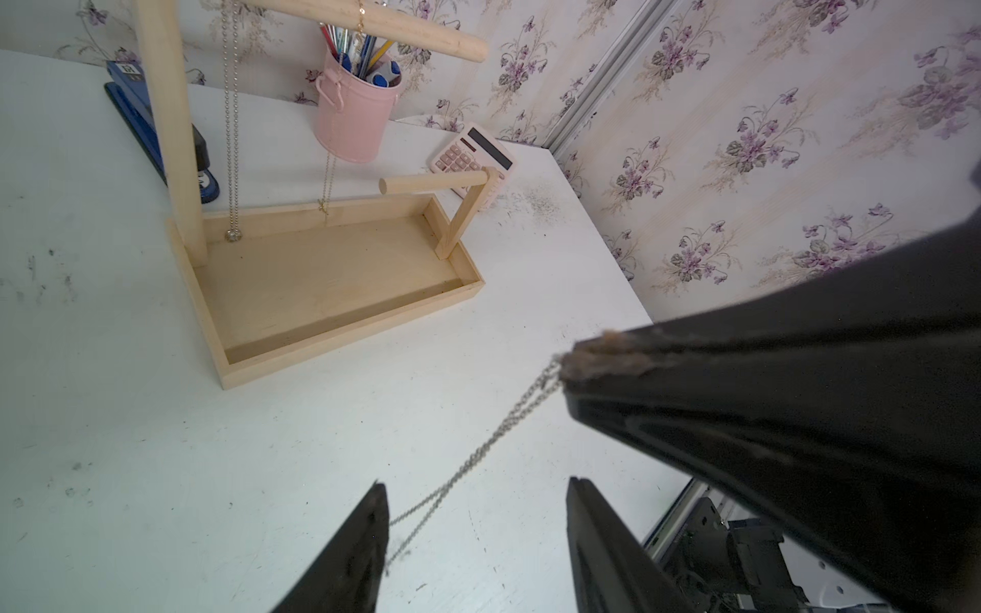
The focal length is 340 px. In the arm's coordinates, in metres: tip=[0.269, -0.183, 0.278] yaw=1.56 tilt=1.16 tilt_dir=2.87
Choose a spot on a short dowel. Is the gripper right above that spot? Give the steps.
Short dowel: at (396, 188)
Where the gripper would land: (318, 542)
Error right in the image ≈ -0.022 m (as if seen from straight overhead; perspective puts the point's pixel right of the landing spot)
Error up in the image ≈ 0.247 m
Image right, in the arm's axes = (cos(yaw), sin(yaw)) = (cos(1.56), sin(1.56)) = (0.011, 1.000)
Image up, in the arm's axes = (-sin(yaw), cos(yaw)) = (-1.000, 0.011)
Move = error right · image right + error up · image up = -0.022 · (0.011, 1.000) + 0.247 · (-1.000, 0.011) = (-0.247, -0.019) m
Goal = tip + move = (0.269, -0.183) + (-0.247, -0.019) = (0.022, -0.202) m
Length of the move = √((-0.247)² + (-0.019)²) = 0.248 m
Lined up (within 0.02 m)? 0.248 ≥ 0.02, so no
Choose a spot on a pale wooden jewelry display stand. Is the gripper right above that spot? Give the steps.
Pale wooden jewelry display stand: at (325, 275)
Where the gripper would land: (318, 542)
Error right in the image ≈ -0.056 m (as if seen from straight overhead; perspective puts the point's pixel right of the landing spot)
Error up in the image ≈ 0.238 m
Image right, in the arm's axes = (cos(yaw), sin(yaw)) = (cos(1.56), sin(1.56)) = (0.011, 1.000)
Image up, in the arm's axes = (-sin(yaw), cos(yaw)) = (-1.000, 0.011)
Move = error right · image right + error up · image up = -0.056 · (0.011, 1.000) + 0.238 · (-1.000, 0.011) = (-0.239, -0.053) m
Goal = tip + move = (0.269, -0.183) + (-0.239, -0.053) = (0.030, -0.236) m
Length of the move = √((-0.239)² + (-0.053)²) = 0.245 m
Lined up (within 0.02 m)? 0.245 ≥ 0.02, so no
